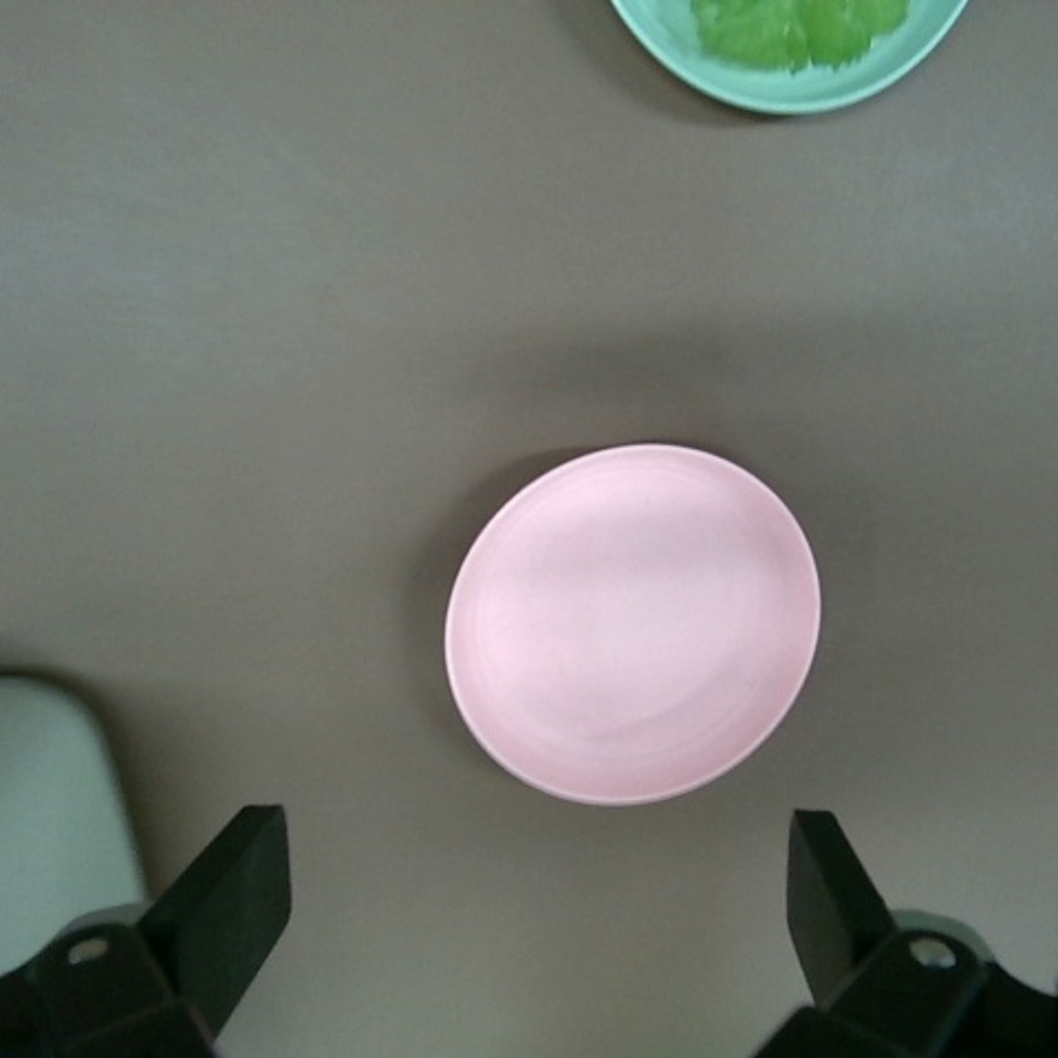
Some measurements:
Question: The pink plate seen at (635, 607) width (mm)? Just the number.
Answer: 199

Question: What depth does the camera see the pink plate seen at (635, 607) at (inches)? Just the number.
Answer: 18.2

